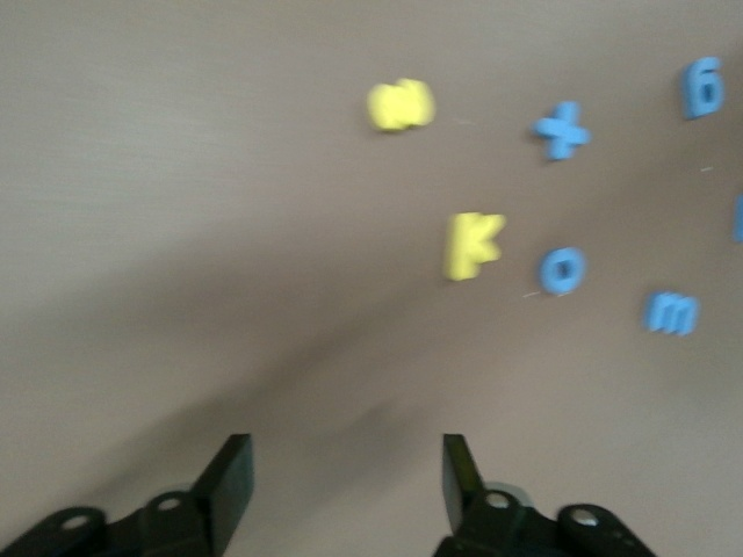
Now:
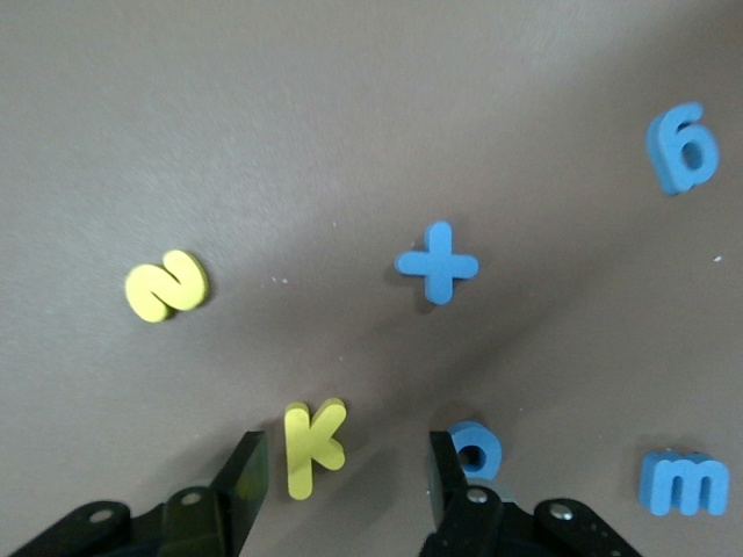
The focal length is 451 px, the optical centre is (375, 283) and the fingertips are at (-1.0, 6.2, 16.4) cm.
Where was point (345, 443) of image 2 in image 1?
[501, 243]
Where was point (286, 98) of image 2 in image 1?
out of view
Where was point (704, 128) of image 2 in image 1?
[720, 76]
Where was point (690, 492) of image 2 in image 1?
[673, 317]
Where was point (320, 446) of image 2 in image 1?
[485, 243]
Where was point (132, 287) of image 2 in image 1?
[378, 100]
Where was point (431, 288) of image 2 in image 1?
[560, 146]
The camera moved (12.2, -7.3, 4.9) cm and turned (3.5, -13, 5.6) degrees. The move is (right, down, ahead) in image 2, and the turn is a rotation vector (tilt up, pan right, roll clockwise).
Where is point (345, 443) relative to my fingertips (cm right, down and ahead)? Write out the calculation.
In image 1: (501, 243)
Lens distortion: small
Corrected for the turn = (501, 243) rotated by (-3.5, 13, -5.6) degrees = (616, 250)
Disparity in x = 616 - 345 = 271 px
Pixels from centre = 616 - 375 = 241 px
Depth = (focal length × move right - pixels from centre × move ahead) / disparity = (451 × 12.2 - 241 × 4.9) / 271 = (5502.2 - 1180.9) / 271 = 4321.3 / 271 = 15.9 cm
Right of the camera = (x - centre x) × depth / focal length = (345 - 375) × 15.9 / 451 = -1.1 cm
Down from the camera = (y - centre y) × depth / focal length = (443 - 283) × 15.9 / 451 = 5.6 cm
Offset = (right, down, depth) - fingertips = (-1.1, 5.6, 15.9) - (-1.0, 6.2, 16.4) = (-0.1, -0.6, -0.5) cm
Between the fingers? yes
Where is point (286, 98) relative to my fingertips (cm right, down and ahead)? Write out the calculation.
In image 1: out of view, so can't triangulate
Depth ≈ 16.1 cm
Right of the camera = (x - centre x) × depth / focal length = (286 - 375) × 16.1 / 451 = -3.2 cm
Down from the camera = (y - centre y) × depth / focal length = (98 - 283) × 16.1 / 451 = -6.6 cm
Offset = (right, down, depth) - fingertips = (-3.2, -6.6, 16.1) - (-1.0, 6.2, 16.4) = (-2.2, -12.8, -0.3) cm
Between the fingers? no
